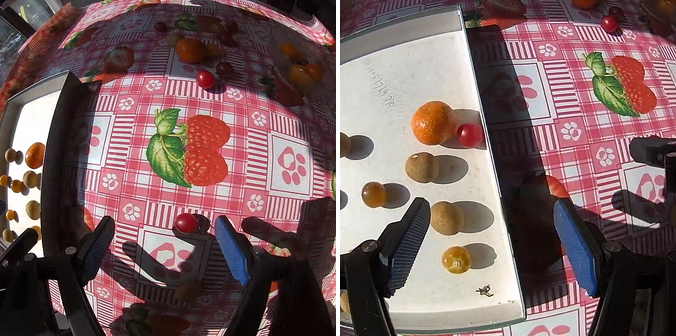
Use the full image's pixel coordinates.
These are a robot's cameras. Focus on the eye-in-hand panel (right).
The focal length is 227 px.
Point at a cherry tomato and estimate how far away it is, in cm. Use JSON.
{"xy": [470, 134], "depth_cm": 18.1}
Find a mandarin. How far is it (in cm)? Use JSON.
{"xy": [433, 123], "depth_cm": 16.7}
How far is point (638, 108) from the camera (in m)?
0.207
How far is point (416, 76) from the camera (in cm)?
21.5
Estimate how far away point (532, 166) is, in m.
0.193
